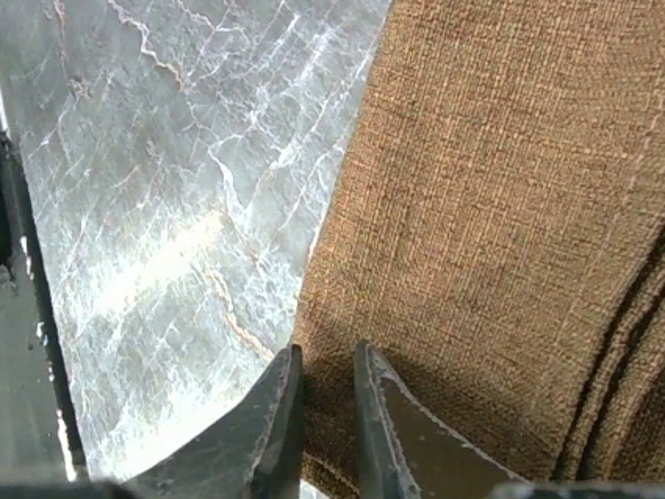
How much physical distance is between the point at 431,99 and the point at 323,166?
39 millimetres

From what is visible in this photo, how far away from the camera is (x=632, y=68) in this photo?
0.12m

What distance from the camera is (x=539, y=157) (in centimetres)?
12.9

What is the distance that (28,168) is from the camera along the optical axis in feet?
0.86

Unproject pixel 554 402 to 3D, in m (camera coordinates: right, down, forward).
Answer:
(0.041, 0.028, 0.122)

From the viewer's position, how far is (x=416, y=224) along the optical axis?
142 mm

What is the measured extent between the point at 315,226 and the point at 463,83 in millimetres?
53

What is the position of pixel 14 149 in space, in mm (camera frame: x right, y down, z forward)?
(-125, -39, 269)

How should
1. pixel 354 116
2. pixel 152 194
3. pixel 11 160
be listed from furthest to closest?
pixel 11 160
pixel 152 194
pixel 354 116

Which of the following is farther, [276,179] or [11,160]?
[11,160]

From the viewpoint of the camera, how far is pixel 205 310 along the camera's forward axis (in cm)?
19.3

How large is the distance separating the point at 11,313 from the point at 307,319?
0.507 ft

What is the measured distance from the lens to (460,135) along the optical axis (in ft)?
0.45

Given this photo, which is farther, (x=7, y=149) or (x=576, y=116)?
(x=7, y=149)

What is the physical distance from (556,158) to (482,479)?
0.07 m

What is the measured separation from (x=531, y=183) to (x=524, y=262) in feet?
0.05

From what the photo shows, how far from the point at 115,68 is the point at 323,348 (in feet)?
0.44

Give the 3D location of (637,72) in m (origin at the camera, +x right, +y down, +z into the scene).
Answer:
(0.053, -0.031, 0.119)

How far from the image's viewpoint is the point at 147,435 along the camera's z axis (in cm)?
20.4

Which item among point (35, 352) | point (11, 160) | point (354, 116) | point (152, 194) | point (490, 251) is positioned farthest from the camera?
point (11, 160)

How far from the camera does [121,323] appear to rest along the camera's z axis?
21.7 centimetres

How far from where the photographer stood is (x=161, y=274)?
0.678 ft

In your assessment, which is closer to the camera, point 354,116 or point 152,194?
point 354,116
